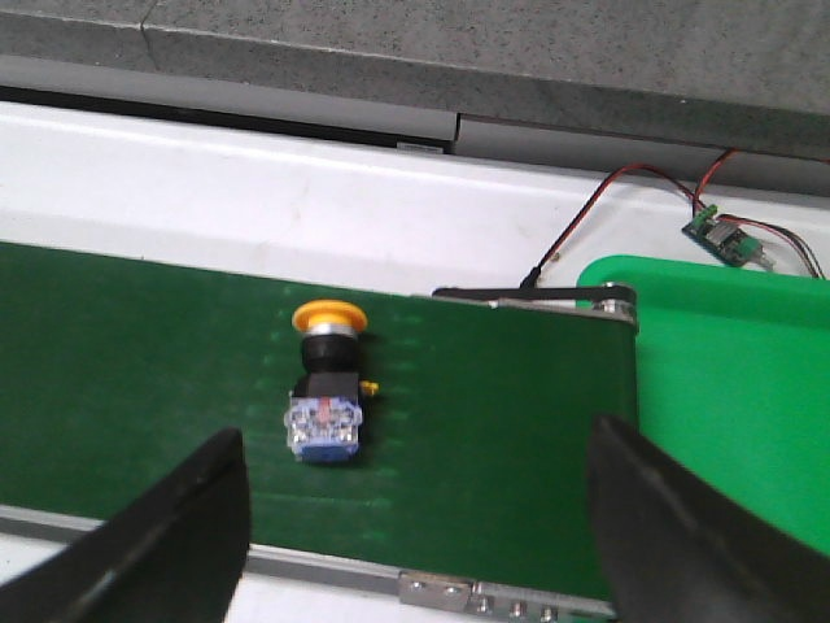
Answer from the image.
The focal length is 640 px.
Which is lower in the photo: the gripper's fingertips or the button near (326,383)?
The gripper's fingertips.
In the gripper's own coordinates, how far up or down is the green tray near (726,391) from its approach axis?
5.0 inches down.
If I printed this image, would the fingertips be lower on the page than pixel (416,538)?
Nope.
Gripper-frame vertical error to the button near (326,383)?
3.0 inches down.
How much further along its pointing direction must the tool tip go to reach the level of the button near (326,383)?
6.8 inches.
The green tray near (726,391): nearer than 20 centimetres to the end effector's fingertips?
Nope.
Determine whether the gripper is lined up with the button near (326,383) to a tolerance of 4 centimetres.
Nope.
